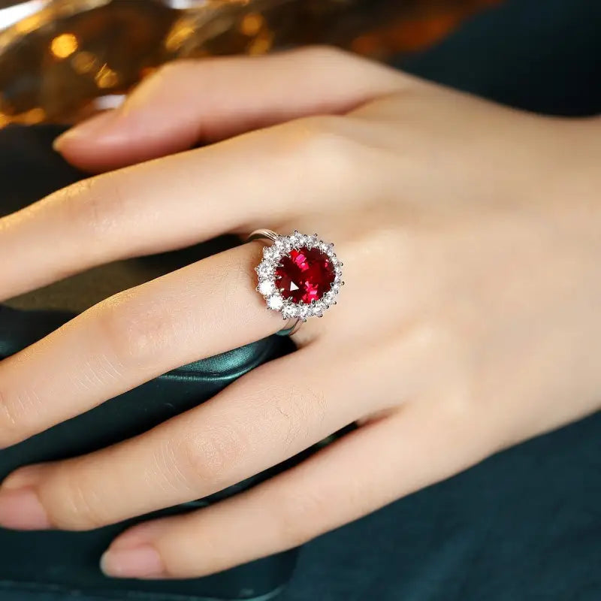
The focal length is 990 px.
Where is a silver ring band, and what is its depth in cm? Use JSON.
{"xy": [272, 238], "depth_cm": 17.3}
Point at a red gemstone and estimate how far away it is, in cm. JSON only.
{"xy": [305, 275], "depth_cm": 16.7}
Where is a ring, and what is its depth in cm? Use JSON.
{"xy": [297, 276], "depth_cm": 16.8}
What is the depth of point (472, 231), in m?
0.192
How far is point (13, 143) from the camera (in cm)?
19.2
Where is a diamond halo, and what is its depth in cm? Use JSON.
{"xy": [273, 278], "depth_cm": 16.8}
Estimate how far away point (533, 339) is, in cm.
19.4
